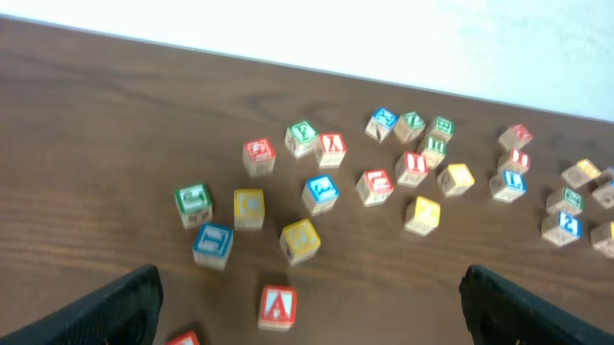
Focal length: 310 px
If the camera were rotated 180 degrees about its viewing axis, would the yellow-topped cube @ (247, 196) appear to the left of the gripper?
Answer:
no
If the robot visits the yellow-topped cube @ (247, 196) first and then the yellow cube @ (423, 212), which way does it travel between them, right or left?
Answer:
right
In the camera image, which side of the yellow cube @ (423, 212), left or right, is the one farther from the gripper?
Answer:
right
